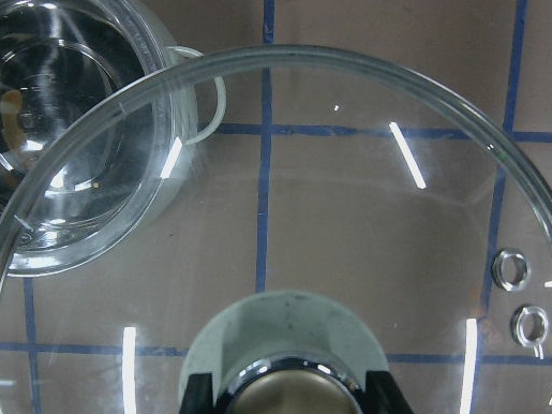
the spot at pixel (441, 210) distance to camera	507 mm
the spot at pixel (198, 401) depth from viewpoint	133 mm
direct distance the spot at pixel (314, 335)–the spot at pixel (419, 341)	415 mm
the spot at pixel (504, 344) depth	535 mm
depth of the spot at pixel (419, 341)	532 mm
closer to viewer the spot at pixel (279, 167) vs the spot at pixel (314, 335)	the spot at pixel (314, 335)
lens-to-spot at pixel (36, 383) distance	493 mm
